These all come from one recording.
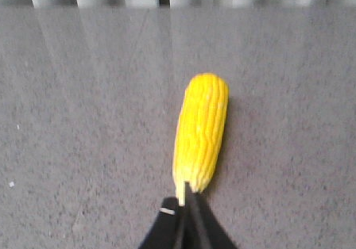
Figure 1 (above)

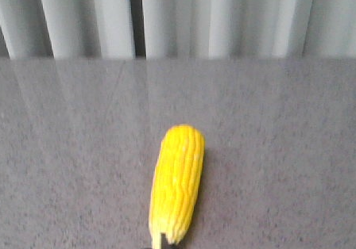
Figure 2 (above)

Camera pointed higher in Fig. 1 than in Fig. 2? no
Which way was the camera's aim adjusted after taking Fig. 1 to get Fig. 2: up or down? up
